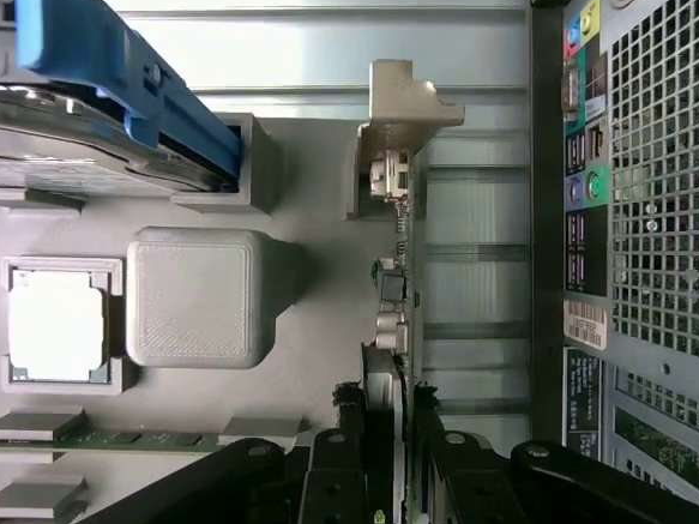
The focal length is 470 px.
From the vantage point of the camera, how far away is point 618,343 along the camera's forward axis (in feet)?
0.583

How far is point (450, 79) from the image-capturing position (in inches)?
9.29

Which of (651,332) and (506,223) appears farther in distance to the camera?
(506,223)

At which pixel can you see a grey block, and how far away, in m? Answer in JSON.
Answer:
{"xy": [199, 295], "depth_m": 0.094}

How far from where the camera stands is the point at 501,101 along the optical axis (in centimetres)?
23.5

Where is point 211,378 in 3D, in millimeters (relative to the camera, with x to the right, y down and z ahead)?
(-69, 58, 236)

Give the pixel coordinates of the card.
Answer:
(397,319)

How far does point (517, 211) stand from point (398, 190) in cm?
11.5

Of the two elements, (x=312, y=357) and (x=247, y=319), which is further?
(x=312, y=357)

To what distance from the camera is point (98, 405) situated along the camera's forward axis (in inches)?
9.29

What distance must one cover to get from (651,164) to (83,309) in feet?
0.795

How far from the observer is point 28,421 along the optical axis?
8.76 inches

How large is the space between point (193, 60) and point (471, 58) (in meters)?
0.140

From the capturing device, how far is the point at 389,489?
127 mm

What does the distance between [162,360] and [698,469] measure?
17.0 centimetres

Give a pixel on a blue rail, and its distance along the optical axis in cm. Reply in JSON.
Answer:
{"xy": [119, 56], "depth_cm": 9.1}

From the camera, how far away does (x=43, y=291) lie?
0.726 feet

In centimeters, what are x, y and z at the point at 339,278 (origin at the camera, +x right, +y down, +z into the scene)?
(-0.5, 0.8, 23.5)

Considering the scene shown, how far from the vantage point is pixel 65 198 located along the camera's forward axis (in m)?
0.224

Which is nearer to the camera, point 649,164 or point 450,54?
point 649,164
